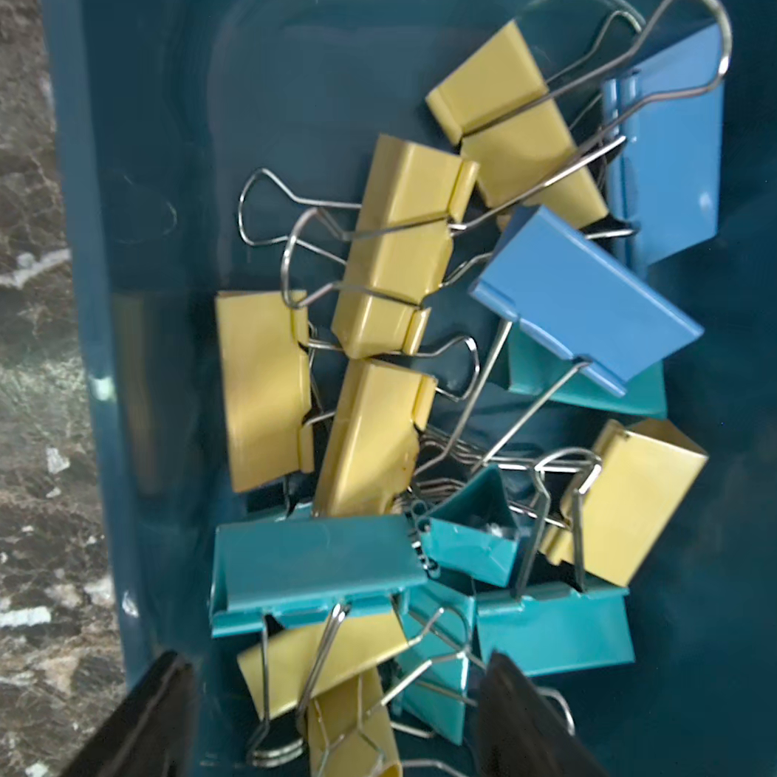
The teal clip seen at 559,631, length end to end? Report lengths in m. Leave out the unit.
0.050
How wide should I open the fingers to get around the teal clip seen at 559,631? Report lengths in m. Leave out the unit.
0.028
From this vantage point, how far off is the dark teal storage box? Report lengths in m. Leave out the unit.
0.128
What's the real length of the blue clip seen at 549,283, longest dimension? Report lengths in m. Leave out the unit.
0.051
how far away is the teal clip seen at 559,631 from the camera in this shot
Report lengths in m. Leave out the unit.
0.163
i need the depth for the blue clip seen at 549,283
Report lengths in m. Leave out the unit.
0.127
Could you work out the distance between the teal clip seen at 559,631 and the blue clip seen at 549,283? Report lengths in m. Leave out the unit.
0.107
